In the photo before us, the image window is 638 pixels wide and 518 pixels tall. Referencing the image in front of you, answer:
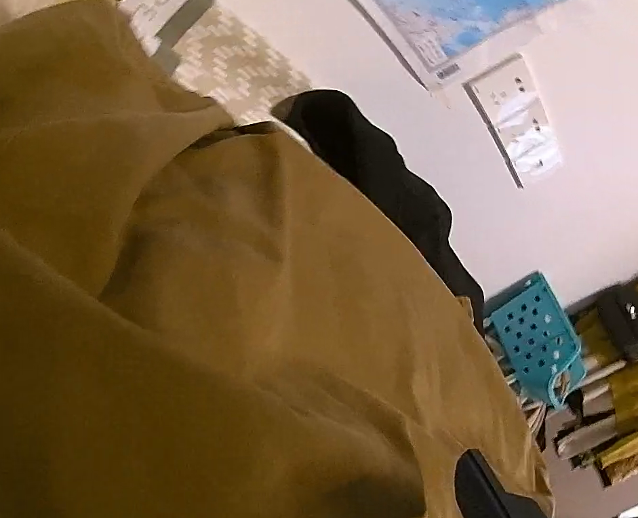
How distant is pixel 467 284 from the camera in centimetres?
48.7

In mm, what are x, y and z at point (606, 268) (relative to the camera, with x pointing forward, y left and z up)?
(932, -770, 14)

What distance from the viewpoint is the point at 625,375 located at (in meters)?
0.915

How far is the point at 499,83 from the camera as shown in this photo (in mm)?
465

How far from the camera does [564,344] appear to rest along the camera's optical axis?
787 mm

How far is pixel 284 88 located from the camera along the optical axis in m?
0.407

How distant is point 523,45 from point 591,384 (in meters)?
1.000

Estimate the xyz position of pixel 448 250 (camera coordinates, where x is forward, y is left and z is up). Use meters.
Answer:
(0.460, -0.147, 0.013)

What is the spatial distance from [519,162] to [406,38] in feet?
0.958

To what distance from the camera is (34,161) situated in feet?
0.268

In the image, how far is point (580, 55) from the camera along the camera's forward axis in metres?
0.430

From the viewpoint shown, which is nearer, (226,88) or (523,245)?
(226,88)

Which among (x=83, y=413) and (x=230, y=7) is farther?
(x=230, y=7)

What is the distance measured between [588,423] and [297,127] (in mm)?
1135

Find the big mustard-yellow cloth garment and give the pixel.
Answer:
(110, 305)

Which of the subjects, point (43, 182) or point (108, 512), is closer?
point (108, 512)

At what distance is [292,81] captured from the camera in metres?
0.411

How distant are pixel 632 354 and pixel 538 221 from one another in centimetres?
57.4
